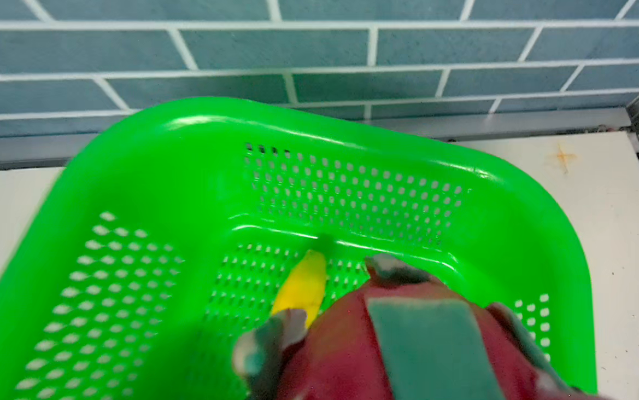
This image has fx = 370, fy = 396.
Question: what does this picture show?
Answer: a gripper is reaching into a green perforated basket that has something yellow in it.

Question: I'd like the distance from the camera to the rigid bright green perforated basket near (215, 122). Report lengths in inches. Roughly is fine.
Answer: about 8 inches

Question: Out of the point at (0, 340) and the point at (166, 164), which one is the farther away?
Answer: the point at (166, 164)

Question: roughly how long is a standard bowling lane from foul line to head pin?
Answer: about 60 feet, or 18 metres

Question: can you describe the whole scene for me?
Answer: a bright green plastic basket with lots of small holes sits on a white surface in front of a blue-grey tiled wall. there's a yellow object lying inside it, and a red and grey-green gripper reaches in from the bottom of the view.

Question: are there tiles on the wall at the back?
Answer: yes, the wall is covered in rectangular tiles.

